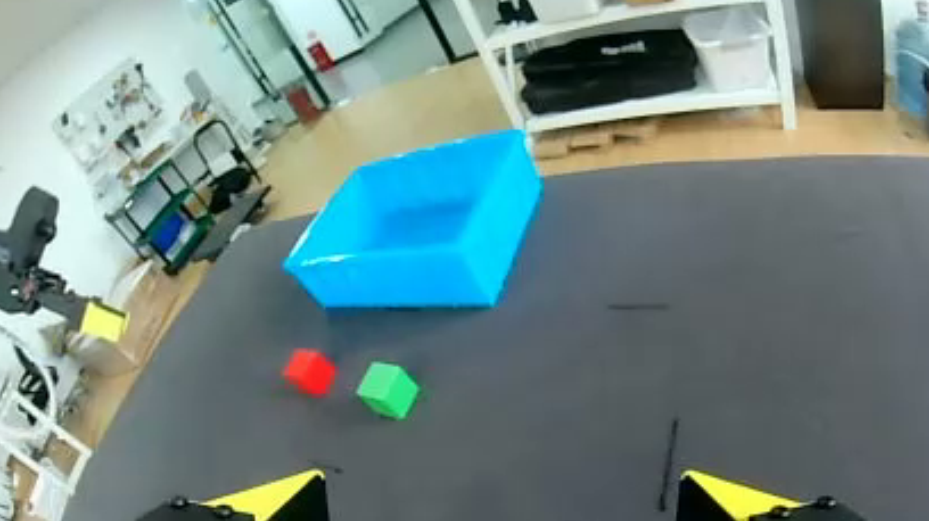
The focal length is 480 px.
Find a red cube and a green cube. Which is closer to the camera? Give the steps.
Red cube: at (308, 374), depth ≈ 40.6 cm
Green cube: at (385, 387), depth ≈ 35.2 cm
Depths: 35.2 < 40.6
Answer: green cube
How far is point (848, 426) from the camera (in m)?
0.227
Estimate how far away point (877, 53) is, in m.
1.222
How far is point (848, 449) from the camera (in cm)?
21.9
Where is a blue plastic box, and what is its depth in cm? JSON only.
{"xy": [420, 228], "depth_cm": 53.1}
